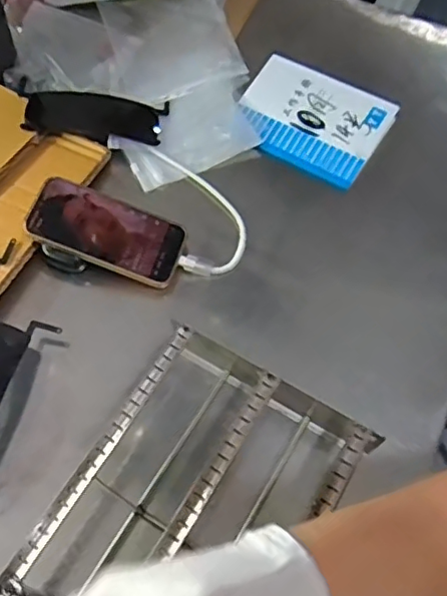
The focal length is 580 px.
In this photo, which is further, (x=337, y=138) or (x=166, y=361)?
(x=337, y=138)

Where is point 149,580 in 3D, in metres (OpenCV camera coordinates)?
(-0.029, 0.112, 0.223)

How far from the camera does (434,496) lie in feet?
0.943

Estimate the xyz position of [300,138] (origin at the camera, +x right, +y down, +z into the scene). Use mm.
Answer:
(90, -187, 705)

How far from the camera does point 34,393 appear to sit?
54.3 cm

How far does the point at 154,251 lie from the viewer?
1.969ft

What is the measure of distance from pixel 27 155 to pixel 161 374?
32.2 centimetres

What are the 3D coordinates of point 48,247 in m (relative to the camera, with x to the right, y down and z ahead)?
(-0.178, -0.051, 0.590)

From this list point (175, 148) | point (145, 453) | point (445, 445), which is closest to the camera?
point (145, 453)

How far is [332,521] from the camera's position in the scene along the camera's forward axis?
0.276m

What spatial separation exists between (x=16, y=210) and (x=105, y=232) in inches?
4.20

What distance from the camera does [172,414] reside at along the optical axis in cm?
55.4

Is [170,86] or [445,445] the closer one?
[170,86]

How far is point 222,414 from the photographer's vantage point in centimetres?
53.6

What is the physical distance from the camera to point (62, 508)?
0.439 m

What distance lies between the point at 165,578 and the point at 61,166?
52.0 centimetres

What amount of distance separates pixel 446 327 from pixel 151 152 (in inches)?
14.95

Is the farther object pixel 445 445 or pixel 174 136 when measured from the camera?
pixel 445 445

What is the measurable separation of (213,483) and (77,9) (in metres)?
0.614

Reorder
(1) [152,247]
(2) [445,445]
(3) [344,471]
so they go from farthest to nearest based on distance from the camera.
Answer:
(2) [445,445], (1) [152,247], (3) [344,471]

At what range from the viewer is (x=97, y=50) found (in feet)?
2.406

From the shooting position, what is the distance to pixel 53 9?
74.3cm

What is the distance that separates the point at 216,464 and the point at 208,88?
463 millimetres
